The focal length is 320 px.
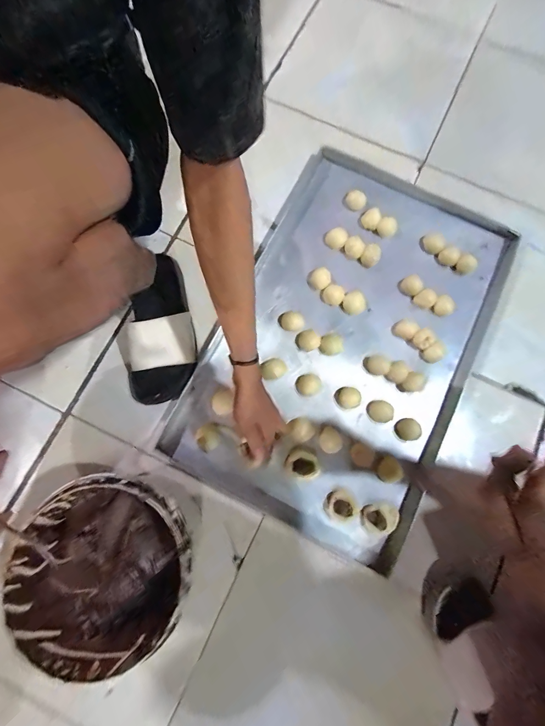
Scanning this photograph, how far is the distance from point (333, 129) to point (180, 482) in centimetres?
78.6

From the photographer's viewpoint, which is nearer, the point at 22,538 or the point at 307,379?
the point at 22,538

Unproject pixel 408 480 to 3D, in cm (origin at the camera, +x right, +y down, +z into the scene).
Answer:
(24.0, 20.8, 56.7)

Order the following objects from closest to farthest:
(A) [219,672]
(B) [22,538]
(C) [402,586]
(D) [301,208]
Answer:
(B) [22,538] → (A) [219,672] → (C) [402,586] → (D) [301,208]

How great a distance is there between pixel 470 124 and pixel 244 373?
5.487 ft

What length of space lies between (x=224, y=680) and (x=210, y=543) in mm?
184

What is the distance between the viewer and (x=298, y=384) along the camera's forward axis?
599 millimetres

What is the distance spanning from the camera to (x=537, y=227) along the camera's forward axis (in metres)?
0.806

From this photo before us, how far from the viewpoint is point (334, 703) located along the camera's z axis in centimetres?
66.4

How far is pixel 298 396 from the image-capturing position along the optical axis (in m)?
0.617

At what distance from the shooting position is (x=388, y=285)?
652mm

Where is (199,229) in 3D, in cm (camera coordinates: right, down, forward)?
(-8.8, -16.1, 38.8)

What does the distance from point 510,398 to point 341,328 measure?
33.7 centimetres

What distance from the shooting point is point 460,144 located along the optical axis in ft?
4.798

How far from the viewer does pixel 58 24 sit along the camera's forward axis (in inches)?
15.57

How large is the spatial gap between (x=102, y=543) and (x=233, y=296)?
380mm

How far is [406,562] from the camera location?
21.78 inches

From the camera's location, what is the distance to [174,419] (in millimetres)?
568

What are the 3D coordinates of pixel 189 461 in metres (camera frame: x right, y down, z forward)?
(-0.146, 0.174, 0.569)

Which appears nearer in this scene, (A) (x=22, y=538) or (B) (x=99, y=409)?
(A) (x=22, y=538)

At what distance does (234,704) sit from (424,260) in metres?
0.831

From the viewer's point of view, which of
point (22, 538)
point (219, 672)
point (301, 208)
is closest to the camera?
point (22, 538)

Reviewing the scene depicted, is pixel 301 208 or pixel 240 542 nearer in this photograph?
pixel 240 542
